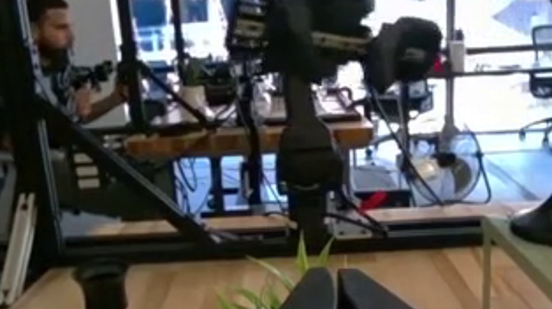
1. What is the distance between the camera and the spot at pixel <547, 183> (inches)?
135.1 in.
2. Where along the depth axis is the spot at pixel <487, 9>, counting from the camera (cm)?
418.9 cm.
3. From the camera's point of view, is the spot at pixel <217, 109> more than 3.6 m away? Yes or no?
No.
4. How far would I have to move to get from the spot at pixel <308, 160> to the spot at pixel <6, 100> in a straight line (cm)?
38.4 cm.
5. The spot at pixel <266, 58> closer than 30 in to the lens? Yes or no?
Yes.
